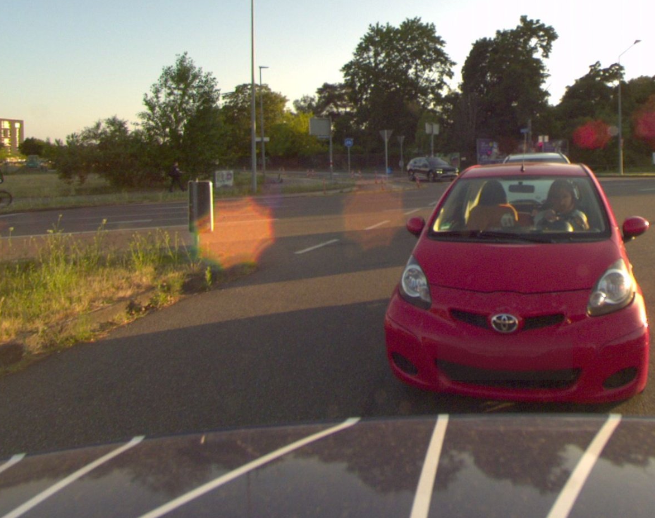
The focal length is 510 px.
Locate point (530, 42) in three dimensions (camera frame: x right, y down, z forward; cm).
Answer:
(1974, -2088, 4440)

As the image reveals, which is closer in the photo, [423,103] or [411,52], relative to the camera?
[411,52]

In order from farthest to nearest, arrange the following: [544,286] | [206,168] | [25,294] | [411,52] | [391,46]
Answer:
[391,46] → [411,52] → [206,168] → [25,294] → [544,286]

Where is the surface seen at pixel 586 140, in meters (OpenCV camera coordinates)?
(29.55, -12.97, 52.29)

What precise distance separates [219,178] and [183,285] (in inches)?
1034

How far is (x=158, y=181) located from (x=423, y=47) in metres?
39.0

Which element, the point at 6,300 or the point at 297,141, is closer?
the point at 6,300

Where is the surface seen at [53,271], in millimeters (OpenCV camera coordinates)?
(-3056, 65, 6941)

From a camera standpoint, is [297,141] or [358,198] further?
[297,141]

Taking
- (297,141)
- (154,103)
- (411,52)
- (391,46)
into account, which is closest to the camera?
(154,103)

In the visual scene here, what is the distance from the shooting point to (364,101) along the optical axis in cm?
7092

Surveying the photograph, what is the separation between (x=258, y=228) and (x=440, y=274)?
33.8ft

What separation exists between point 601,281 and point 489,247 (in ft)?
5.28

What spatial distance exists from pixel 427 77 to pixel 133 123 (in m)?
45.1

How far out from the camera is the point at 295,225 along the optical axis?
13.7 meters

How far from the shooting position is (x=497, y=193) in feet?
13.1

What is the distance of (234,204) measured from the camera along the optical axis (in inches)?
841

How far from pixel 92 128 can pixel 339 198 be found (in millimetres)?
14548

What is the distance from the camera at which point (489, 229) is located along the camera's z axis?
449cm

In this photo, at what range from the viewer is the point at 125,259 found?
7.86 metres

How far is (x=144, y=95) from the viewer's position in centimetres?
3056

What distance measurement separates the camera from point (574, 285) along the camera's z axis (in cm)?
289

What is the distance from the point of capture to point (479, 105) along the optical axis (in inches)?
1904
